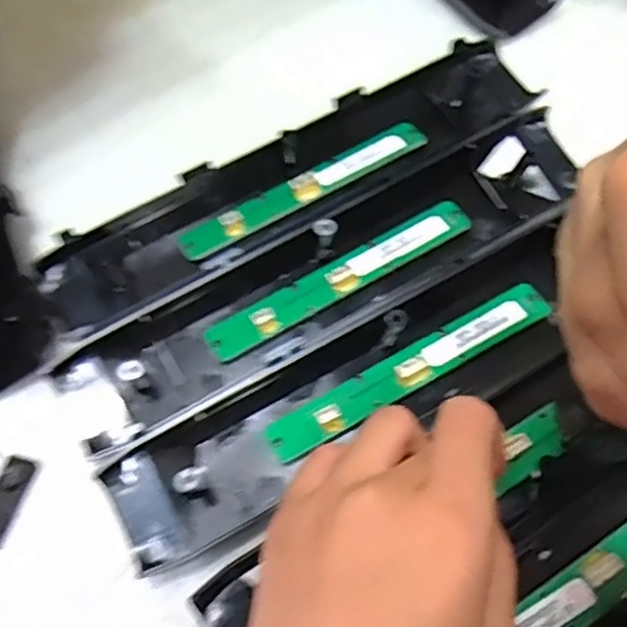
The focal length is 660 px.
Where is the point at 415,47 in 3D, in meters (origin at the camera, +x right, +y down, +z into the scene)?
(0.058, -0.151, 0.373)

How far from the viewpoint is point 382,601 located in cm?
17.9

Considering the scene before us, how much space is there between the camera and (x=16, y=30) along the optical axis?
414 mm

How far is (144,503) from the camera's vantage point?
0.272m

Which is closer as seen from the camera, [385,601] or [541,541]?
[385,601]

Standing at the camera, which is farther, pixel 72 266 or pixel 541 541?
pixel 72 266

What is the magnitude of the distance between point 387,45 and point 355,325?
18.0 cm

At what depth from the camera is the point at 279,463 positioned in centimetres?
27.9

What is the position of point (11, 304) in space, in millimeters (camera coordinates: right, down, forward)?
(-152, -4, 330)

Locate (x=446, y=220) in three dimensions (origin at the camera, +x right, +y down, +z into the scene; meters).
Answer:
(0.066, -0.046, 0.327)

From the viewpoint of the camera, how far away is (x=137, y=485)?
0.275 metres

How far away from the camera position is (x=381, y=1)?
0.417 m

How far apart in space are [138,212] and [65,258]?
4.2cm

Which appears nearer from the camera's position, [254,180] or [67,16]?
[254,180]

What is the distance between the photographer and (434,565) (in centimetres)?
18.1

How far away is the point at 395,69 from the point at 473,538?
267 millimetres

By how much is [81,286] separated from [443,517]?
0.700ft

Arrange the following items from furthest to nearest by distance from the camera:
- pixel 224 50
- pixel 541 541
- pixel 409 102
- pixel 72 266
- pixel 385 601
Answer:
pixel 224 50
pixel 409 102
pixel 72 266
pixel 541 541
pixel 385 601

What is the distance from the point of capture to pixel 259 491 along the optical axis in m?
0.275

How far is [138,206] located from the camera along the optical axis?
0.332 metres

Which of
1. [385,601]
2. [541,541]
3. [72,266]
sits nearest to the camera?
[385,601]

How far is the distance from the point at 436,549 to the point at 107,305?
20.4 centimetres

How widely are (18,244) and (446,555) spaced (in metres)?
0.251
